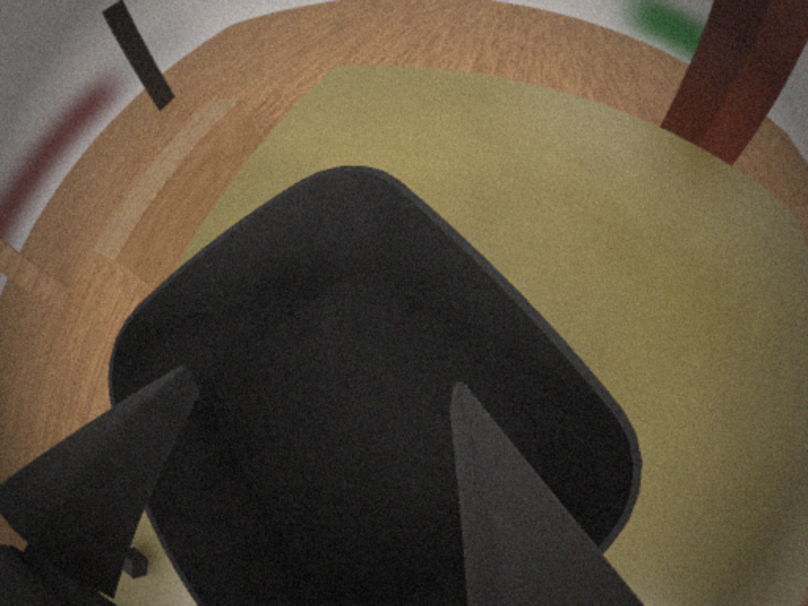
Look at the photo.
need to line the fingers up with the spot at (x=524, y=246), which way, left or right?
Right, no doubt.
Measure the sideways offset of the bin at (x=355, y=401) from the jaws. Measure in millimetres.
5 millimetres to the right to line up with the bin.
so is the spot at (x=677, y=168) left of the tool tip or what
No
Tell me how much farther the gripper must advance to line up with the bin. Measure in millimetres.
Roughly 52 millimetres.
